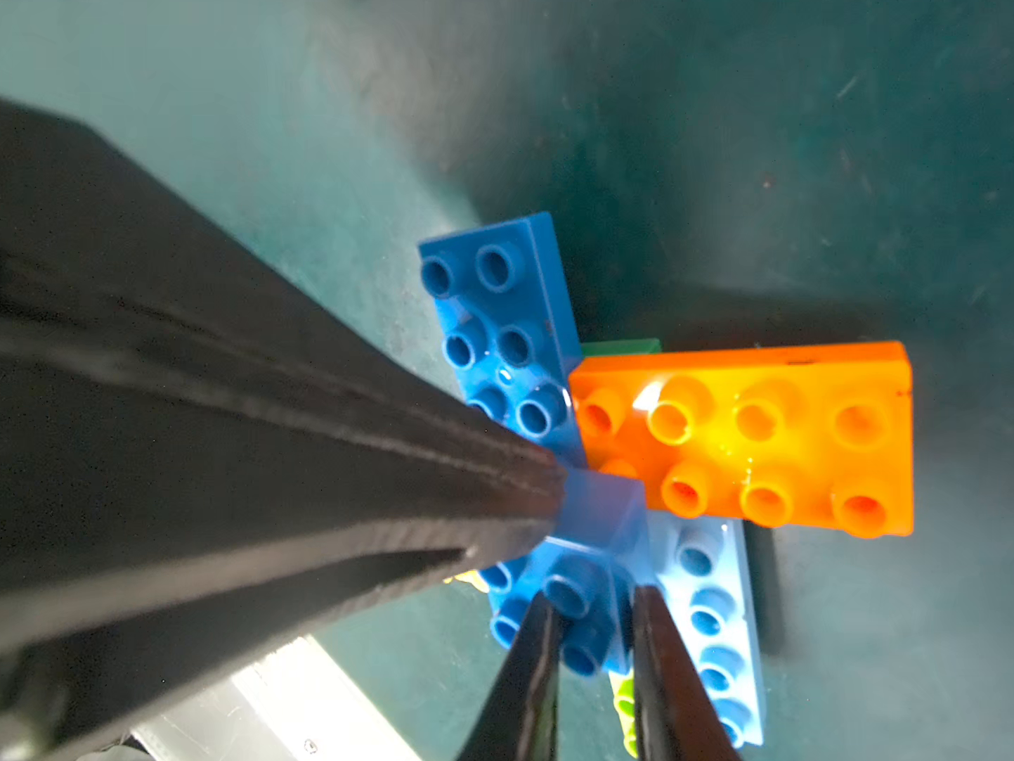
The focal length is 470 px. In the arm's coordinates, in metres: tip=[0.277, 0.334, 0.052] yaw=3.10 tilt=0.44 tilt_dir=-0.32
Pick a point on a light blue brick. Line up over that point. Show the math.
Light blue brick: at (709, 615)
Spot straight below the gripper: (579, 622)
Gap right in the picture ~ 0.023 m
Gap up in the picture ~ -0.012 m
Picture right, in the arm's axes = (cos(yaw), sin(yaw)) = (cos(3.10), sin(3.10)) = (-0.999, 0.042)
Picture up, in the arm's axes = (-sin(yaw), cos(yaw)) = (-0.042, -0.999)
Move = gap right * picture right + gap up * picture up = 0.023 * (-0.999, 0.042) + (-0.012) * (-0.042, -0.999) = (-0.022, 0.013) m
New position = tip + move = (0.277, 0.334) + (-0.022, 0.013) = (0.255, 0.347) m
Distance to move = sqrt((-0.022)**2 + 0.013**2) = 0.026 m
Lined up already (within 0.02 m)? 0.026 >= 0.02, so no
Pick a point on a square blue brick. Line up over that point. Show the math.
Square blue brick: at (603, 513)
Spot straight below the gripper: (579, 622)
Gap right in the picture ~ 0.002 m
Gap up in the picture ~ 0.021 m
Picture right, in the arm's axes = (cos(yaw), sin(yaw)) = (cos(3.10), sin(3.10)) = (-0.999, 0.042)
Picture up, in the arm's axes = (-sin(yaw), cos(yaw)) = (-0.042, -0.999)
Move = gap right * picture right + gap up * picture up = 0.002 * (-0.999, 0.042) + 0.021 * (-0.042, -0.999) = (-0.003, -0.021) m
New position = tip + move = (0.277, 0.334) + (-0.003, -0.021) = (0.274, 0.313) m
Distance to move = sqrt((-0.003)**2 + (-0.021)**2) = 0.021 m
Lined up already (within 0.02 m)? 0.021 >= 0.02, so no
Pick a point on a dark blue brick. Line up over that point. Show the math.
Dark blue brick: at (498, 316)
Spot straight below the gripper: (579, 622)
Gap right in the picture ~ -0.029 m
Gap up in the picture ~ 0.051 m
Picture right, in the arm's axes = (cos(yaw), sin(yaw)) = (cos(3.10), sin(3.10)) = (-0.999, 0.042)
Picture up, in the arm's axes = (-sin(yaw), cos(yaw)) = (-0.042, -0.999)
Move = gap right * picture right + gap up * picture up = -0.029 * (-0.999, 0.042) + 0.051 * (-0.042, -0.999) = (0.027, -0.052) m
New position = tip + move = (0.277, 0.334) + (0.027, -0.052) = (0.304, 0.282) m
Distance to move = sqrt(0.027**2 + (-0.052)**2) = 0.059 m
Lined up already (within 0.02 m)? 0.059 >= 0.02, so no
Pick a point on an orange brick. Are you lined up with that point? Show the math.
Orange brick: at (755, 439)
Spot straight below the gripper: (579, 622)
Gap right in the picture ~ 0.028 m
Gap up in the picture ~ 0.036 m
Picture right, in the arm's axes = (cos(yaw), sin(yaw)) = (cos(3.10), sin(3.10)) = (-0.999, 0.042)
Picture up, in the arm's axes = (-sin(yaw), cos(yaw)) = (-0.042, -0.999)
Move = gap right * picture right + gap up * picture up = 0.028 * (-0.999, 0.042) + 0.036 * (-0.042, -0.999) = (-0.029, -0.035) m
New position = tip + move = (0.277, 0.334) + (-0.029, -0.035) = (0.248, 0.299) m
Distance to move = sqrt((-0.029)**2 + (-0.035)**2) = 0.045 m
Lined up (within 0.02 m)? 0.045 >= 0.02, so no
